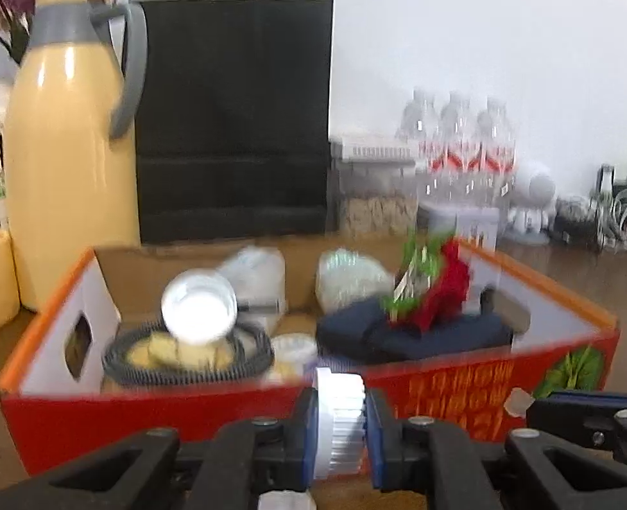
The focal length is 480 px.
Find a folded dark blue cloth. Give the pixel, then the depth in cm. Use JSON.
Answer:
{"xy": [411, 338], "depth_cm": 26.8}

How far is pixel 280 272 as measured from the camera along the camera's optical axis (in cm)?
38.8

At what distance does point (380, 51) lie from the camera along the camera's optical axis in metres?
0.662

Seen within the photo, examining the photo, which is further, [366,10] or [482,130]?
[482,130]

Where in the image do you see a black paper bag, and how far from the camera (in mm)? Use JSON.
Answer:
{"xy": [235, 116], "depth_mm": 544}

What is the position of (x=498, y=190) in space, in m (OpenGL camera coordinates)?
(0.287, 0.103, -0.704)

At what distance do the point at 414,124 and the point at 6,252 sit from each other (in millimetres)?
561

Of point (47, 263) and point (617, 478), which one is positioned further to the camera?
point (47, 263)

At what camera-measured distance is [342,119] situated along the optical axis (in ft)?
2.242

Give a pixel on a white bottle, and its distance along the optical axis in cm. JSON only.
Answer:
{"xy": [199, 306], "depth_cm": 25.7}

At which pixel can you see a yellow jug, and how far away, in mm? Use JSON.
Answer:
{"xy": [74, 142], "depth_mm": 380}

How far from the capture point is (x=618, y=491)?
0.197ft

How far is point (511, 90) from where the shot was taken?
71.7 cm

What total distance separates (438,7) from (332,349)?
0.584m

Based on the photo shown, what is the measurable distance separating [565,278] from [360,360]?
1.284ft

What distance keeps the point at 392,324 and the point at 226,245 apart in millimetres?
172

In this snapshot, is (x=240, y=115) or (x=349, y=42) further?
(x=349, y=42)

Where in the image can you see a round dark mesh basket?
[187, 360]

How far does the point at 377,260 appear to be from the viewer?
0.431 m

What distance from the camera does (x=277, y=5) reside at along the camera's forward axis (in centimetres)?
51.5

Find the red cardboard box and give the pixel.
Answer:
(229, 413)

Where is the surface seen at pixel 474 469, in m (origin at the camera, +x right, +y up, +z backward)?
(0.029, -0.039, -0.078)

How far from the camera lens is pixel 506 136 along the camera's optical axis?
0.694 m
